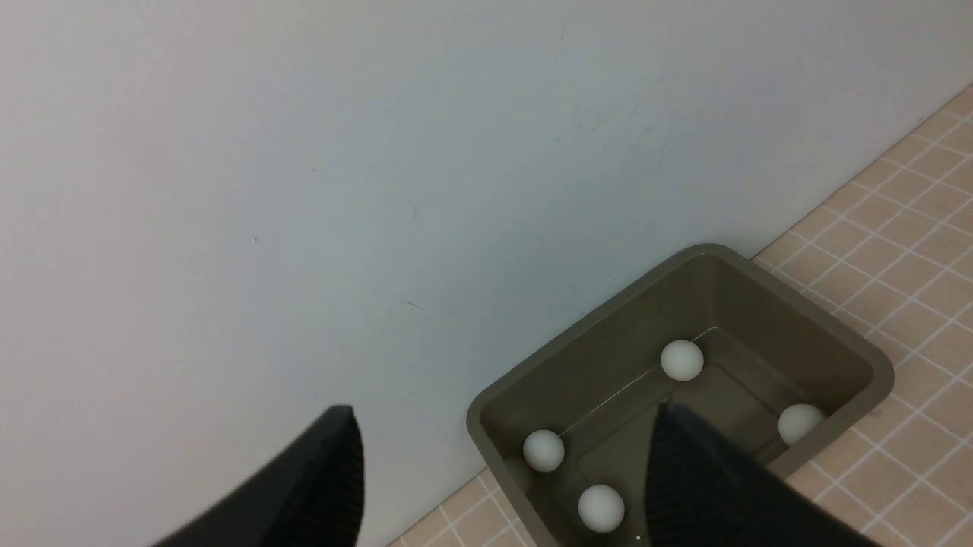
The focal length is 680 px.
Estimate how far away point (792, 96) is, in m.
0.663
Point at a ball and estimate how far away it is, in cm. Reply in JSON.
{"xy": [680, 358], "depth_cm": 66.4}
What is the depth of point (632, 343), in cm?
68.2
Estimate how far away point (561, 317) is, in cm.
65.8
